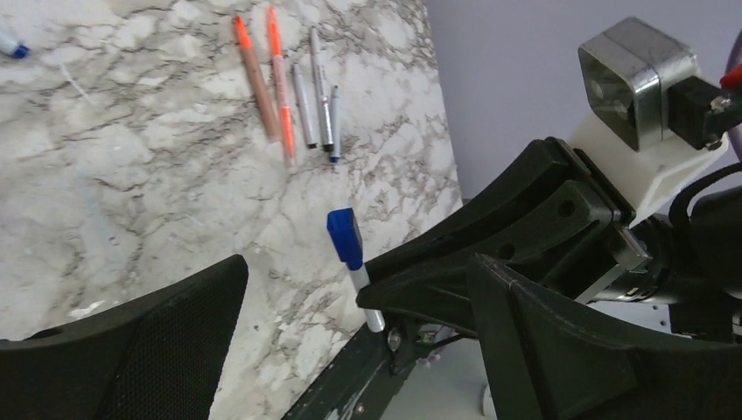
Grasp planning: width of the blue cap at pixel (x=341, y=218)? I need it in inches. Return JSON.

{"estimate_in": 0.5}

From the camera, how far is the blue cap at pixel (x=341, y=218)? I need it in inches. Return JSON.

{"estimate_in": 6.7}

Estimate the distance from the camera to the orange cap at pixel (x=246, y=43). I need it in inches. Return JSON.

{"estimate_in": 12.5}

